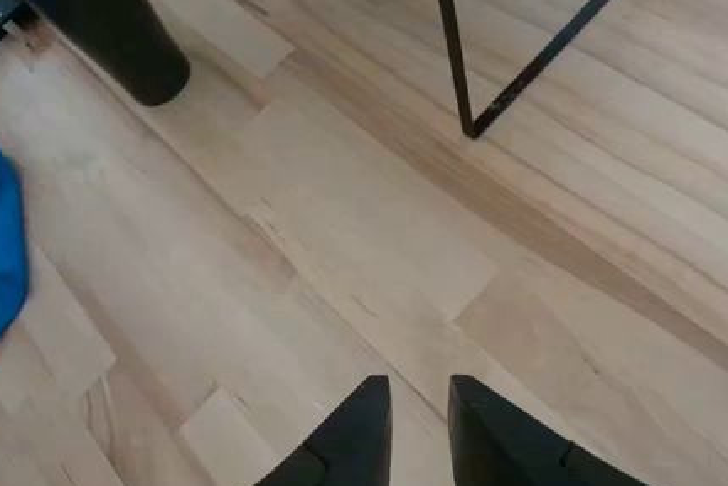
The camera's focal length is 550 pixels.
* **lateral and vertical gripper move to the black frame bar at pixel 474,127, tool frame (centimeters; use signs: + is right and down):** [6, -4]
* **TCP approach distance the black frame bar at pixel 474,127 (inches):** 12
